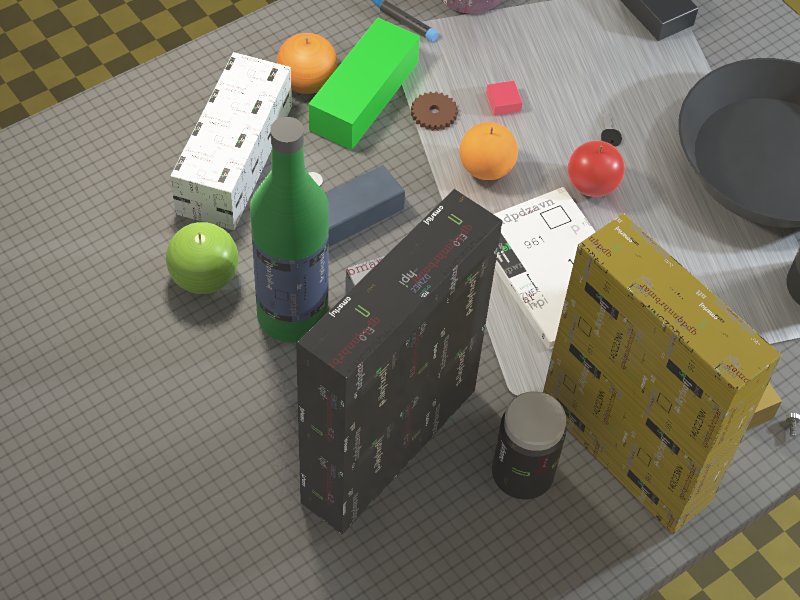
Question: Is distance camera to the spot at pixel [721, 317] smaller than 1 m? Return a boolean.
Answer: False

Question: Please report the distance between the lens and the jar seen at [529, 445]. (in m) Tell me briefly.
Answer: Roughly 1.42 m.

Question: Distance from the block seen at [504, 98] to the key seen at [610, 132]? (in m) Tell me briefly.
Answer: Straight line: 0.13 m.

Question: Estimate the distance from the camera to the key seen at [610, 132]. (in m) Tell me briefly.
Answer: Approximately 1.78 m.

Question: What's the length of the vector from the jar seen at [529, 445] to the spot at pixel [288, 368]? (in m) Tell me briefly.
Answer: 0.30 m or so.

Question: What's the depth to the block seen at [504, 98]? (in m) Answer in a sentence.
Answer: I'd say 1.78 m.

